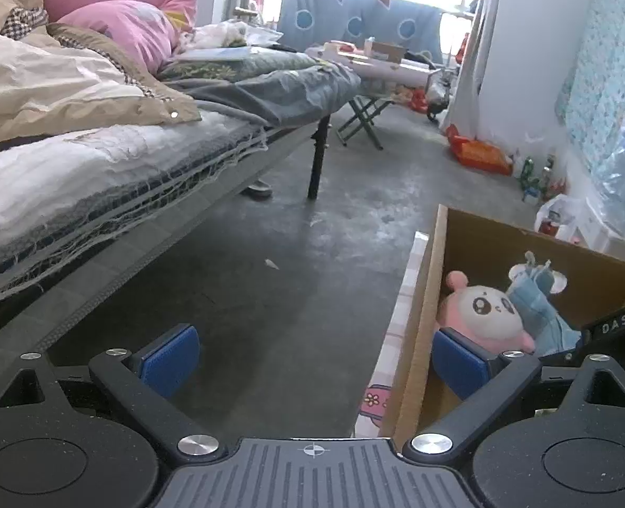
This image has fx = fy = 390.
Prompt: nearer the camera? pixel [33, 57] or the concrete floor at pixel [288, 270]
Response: Pixel [33, 57]

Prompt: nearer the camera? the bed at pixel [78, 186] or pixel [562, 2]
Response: The bed at pixel [78, 186]

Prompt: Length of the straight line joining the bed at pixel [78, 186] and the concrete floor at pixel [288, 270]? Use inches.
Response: 31.4 inches

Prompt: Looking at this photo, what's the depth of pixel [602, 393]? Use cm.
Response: 7.5 centimeters

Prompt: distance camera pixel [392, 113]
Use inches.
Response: 113.0 inches

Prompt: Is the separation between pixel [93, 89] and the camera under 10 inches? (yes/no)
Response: No

